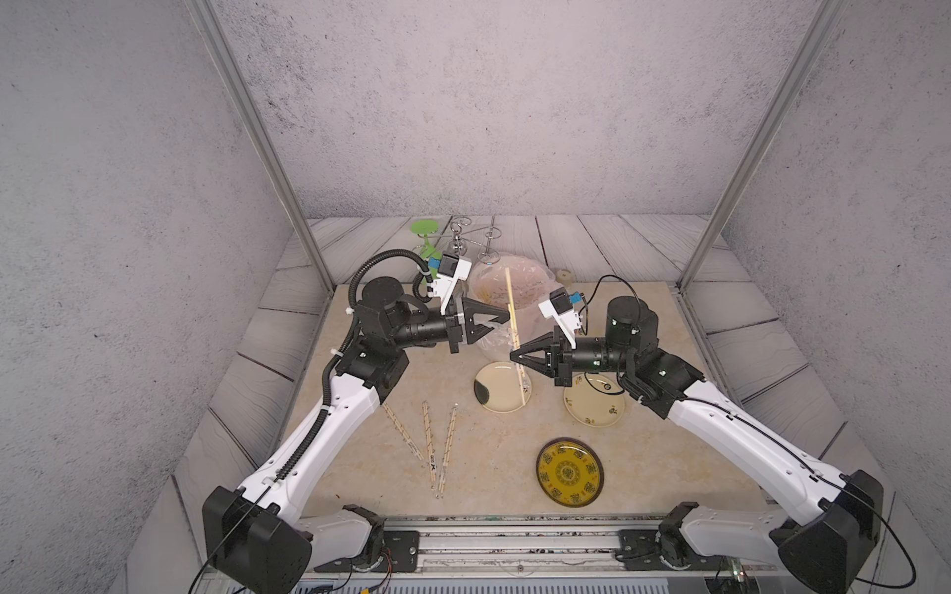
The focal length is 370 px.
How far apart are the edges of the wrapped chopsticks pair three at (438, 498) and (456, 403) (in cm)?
22.2
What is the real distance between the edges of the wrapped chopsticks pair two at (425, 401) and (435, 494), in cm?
22.2
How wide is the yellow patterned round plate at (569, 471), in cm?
14.8
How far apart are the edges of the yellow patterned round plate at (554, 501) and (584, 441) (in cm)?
15.4
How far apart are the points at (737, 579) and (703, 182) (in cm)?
91.0
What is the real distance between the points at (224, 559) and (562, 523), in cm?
63.2
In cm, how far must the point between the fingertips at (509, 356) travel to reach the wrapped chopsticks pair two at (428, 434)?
39.5
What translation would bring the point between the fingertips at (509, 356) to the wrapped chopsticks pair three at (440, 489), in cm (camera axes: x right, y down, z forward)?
-14.1, 31.5, 18.8
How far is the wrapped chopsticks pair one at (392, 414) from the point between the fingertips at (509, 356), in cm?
45.0
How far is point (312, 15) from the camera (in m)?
0.731
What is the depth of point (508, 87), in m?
0.831
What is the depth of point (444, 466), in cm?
85.2
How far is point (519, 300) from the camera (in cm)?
96.6
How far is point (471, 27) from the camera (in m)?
0.748
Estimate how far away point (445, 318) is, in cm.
54.4
